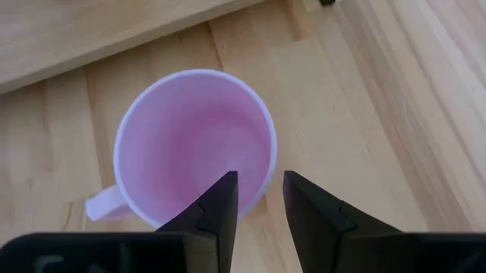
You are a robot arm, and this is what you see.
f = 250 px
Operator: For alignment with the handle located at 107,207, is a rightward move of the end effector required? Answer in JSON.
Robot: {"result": false}
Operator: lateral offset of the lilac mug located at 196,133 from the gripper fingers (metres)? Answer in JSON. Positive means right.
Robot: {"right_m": -0.046}
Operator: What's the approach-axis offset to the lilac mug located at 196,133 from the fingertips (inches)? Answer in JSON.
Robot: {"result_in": 3.5}
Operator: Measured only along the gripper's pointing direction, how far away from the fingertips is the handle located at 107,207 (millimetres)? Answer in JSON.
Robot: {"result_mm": 20}
